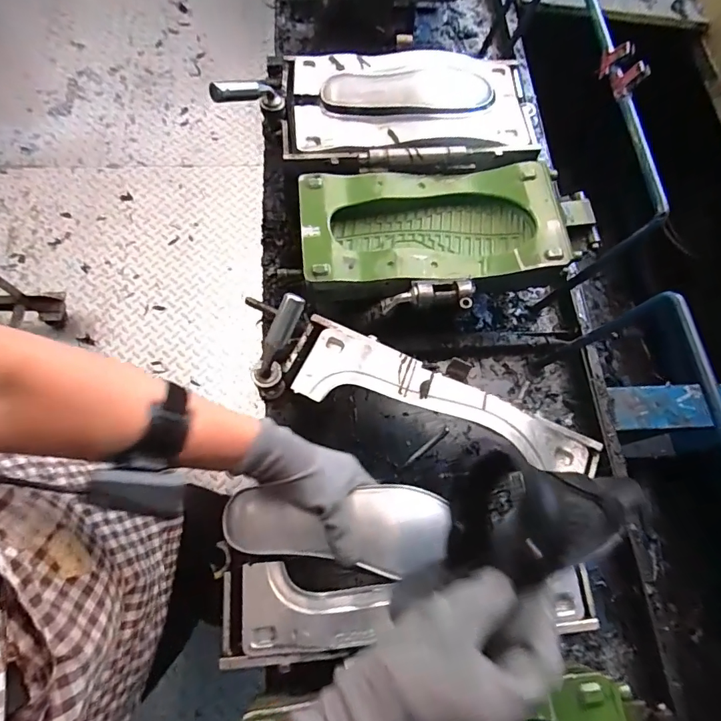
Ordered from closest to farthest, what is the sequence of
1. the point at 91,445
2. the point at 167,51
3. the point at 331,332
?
the point at 91,445 < the point at 331,332 < the point at 167,51

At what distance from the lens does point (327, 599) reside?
1.443 feet

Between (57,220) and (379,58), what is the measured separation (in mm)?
1334

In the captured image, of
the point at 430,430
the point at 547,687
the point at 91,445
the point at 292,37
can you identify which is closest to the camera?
the point at 547,687

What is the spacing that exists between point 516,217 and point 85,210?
1506mm

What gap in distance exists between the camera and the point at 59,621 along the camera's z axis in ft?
1.058

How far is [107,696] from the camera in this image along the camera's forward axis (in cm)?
43.0

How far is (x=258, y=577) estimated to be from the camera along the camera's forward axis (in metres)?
0.447

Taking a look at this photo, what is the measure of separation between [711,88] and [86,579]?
1.527 m

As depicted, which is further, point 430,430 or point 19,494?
point 430,430

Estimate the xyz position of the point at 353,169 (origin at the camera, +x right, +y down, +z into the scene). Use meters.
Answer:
(-0.010, -0.267, 0.628)

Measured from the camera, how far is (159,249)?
1.492 meters

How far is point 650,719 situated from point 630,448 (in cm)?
91.2

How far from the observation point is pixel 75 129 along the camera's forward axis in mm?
1650

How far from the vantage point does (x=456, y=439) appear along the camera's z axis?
66.8 centimetres

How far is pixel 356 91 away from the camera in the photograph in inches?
25.61

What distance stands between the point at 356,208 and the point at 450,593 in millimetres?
488

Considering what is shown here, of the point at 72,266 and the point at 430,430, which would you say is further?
the point at 72,266

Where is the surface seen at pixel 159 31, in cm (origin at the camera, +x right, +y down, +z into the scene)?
(-80.3, -131.2, 179.1)

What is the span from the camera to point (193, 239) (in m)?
1.524

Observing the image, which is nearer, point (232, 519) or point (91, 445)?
point (91, 445)

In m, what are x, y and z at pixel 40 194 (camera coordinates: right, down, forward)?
(-1.103, -0.572, 1.547)

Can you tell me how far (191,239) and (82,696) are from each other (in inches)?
55.73
